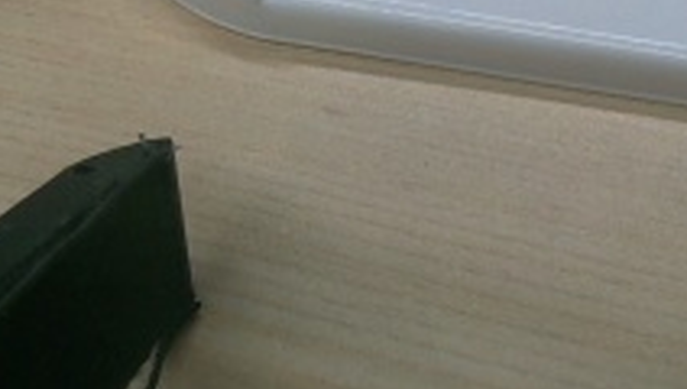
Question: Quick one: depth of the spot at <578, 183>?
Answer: around 9.9 centimetres

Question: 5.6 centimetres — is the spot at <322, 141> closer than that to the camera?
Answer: no

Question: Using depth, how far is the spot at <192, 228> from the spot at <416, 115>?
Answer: around 3.6 centimetres

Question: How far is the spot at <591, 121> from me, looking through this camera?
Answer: around 10.2 centimetres

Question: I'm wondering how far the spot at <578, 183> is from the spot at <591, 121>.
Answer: around 1.0 centimetres

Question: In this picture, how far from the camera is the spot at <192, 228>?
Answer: around 10.6 centimetres

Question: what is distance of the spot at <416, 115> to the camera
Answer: around 10.7 centimetres

